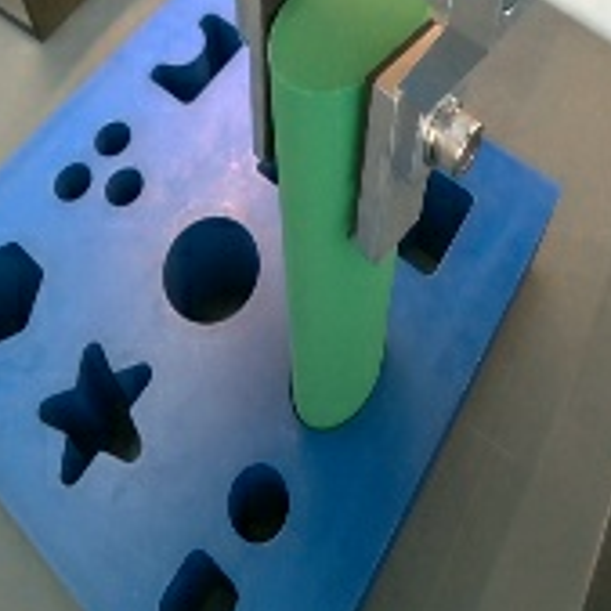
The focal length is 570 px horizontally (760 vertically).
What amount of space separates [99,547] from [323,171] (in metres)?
0.138

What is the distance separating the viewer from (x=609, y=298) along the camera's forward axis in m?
0.298

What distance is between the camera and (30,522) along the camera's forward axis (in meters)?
0.206

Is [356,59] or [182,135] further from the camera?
[182,135]

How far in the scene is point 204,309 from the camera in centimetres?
29.5

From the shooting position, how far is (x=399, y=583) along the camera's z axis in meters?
0.243

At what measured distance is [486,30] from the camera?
0.096 meters

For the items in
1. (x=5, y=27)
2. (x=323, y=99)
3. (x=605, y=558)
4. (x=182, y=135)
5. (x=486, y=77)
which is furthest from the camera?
(x=5, y=27)

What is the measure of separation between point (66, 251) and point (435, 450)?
17.3 cm

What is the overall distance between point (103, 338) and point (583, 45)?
336mm

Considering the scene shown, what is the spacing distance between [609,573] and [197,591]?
168 millimetres

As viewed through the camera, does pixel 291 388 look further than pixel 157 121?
No

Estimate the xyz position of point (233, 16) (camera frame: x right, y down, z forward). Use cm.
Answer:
(-4.1, -12.3, 31.8)

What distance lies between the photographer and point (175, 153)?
0.278 meters

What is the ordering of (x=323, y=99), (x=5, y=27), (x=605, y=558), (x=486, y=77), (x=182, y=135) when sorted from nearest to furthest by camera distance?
(x=323, y=99), (x=605, y=558), (x=182, y=135), (x=486, y=77), (x=5, y=27)

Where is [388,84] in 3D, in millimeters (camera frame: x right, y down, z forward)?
(17, -33, 113)

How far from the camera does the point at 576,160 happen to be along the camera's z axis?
336 millimetres

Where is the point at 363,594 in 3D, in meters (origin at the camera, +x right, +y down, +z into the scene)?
(0.020, 0.075, 0.196)

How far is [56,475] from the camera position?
0.700ft

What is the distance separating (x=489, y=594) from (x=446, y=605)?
0.019 meters

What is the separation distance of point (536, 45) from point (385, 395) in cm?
25.2

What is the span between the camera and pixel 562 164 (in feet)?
1.099
